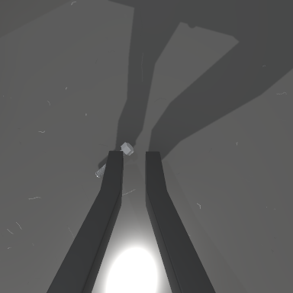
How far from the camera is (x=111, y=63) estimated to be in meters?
0.139

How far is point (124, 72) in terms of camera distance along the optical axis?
0.139 meters

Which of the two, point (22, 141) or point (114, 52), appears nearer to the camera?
point (114, 52)

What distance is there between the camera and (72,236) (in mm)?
173

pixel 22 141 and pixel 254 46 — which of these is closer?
pixel 254 46

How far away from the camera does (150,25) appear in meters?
0.131

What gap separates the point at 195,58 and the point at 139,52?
0.028m

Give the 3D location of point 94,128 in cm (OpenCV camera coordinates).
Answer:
(-3.0, -1.0, 15.0)

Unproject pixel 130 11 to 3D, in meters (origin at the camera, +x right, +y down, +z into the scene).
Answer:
(-0.008, -0.067, 0.131)

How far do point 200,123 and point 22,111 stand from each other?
0.103 meters

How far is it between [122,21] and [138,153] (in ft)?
0.230

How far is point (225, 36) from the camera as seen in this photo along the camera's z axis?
12.8 centimetres

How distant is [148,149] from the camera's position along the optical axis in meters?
0.149

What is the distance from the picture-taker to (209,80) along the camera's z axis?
0.134 m

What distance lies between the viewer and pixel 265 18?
123mm

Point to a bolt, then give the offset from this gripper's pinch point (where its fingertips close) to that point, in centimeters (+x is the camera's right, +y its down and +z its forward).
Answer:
(126, 151), offset (-0.4, -0.4, 0.0)

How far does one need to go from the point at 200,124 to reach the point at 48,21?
0.097 m
